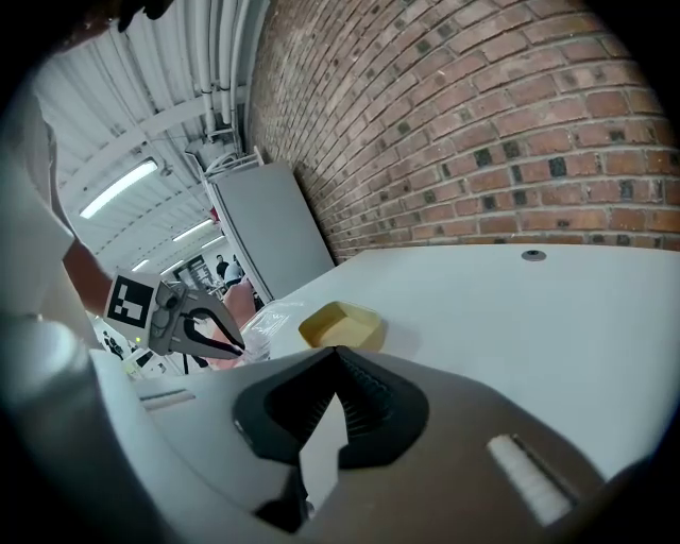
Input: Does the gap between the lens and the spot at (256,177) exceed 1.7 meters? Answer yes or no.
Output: no
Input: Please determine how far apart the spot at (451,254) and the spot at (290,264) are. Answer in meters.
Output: 0.863 meters
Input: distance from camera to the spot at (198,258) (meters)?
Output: 3.195 meters
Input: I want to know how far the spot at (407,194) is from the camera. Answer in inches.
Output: 20.2 inches
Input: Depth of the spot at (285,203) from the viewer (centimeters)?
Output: 95.2 centimeters
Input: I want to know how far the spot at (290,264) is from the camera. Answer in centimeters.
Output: 99.2 centimeters
